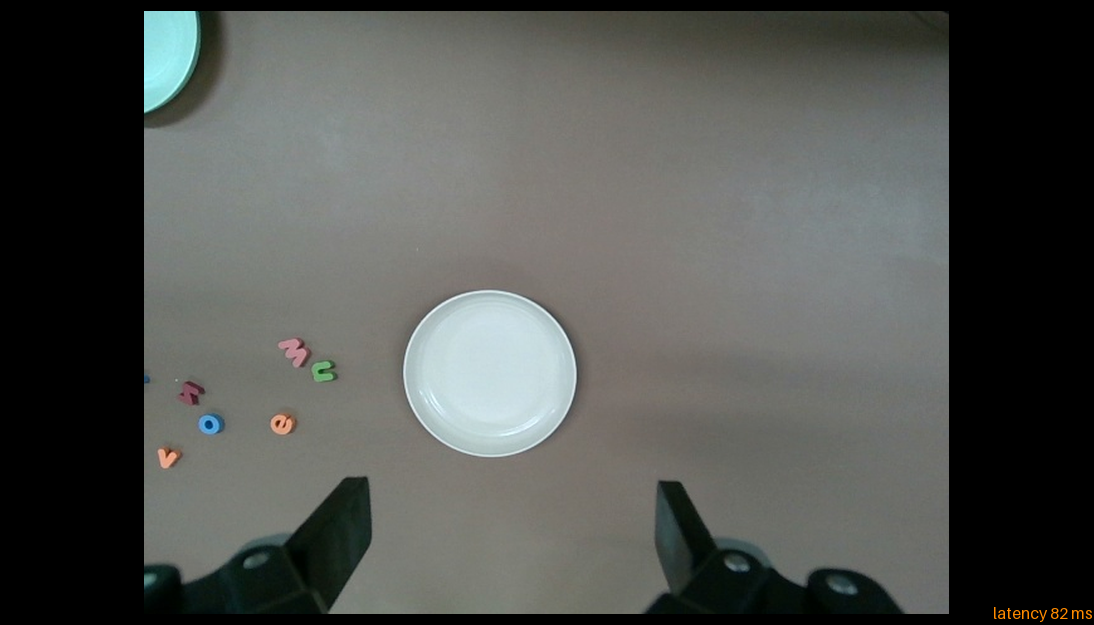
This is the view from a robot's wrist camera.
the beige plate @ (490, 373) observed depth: 57.9 cm
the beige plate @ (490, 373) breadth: 20.1 cm
